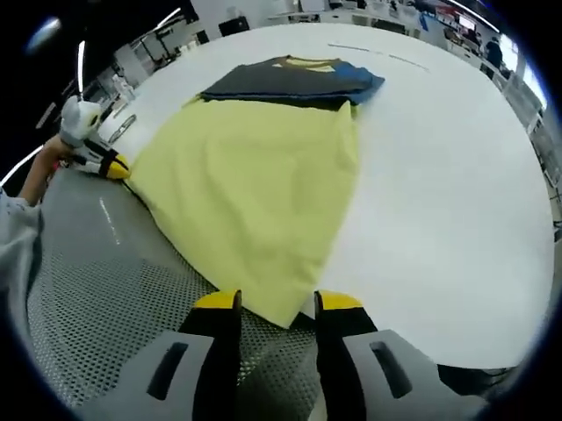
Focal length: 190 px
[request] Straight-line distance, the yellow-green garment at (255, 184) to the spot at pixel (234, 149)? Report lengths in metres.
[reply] 0.063 metres.
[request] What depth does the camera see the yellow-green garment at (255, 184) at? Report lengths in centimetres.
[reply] 17.7 centimetres.
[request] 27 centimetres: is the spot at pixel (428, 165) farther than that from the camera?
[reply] No.
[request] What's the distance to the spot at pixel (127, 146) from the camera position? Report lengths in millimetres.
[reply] 344 millimetres.
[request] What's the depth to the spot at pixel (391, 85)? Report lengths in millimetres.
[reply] 216 millimetres.
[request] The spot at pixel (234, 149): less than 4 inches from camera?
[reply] No.
